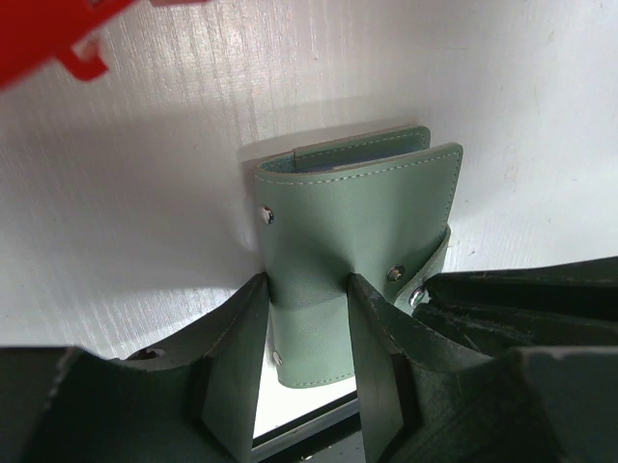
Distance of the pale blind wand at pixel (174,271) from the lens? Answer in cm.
No pale blind wand in this image

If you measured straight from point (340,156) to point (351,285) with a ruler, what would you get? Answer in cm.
Approximately 4.6 cm

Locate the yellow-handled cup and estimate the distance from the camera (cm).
No yellow-handled cup in view

